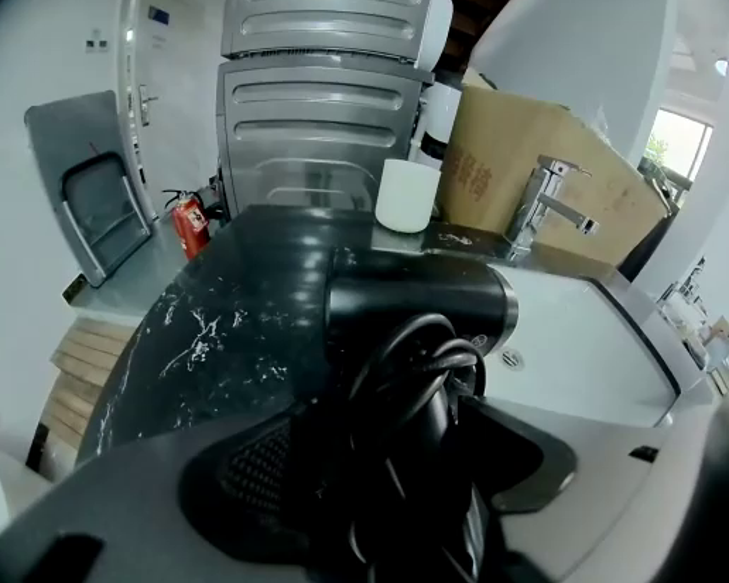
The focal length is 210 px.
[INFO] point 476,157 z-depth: 47.0 cm
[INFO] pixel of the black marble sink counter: 202,345
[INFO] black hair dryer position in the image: 413,308
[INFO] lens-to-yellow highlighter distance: Not visible
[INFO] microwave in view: No
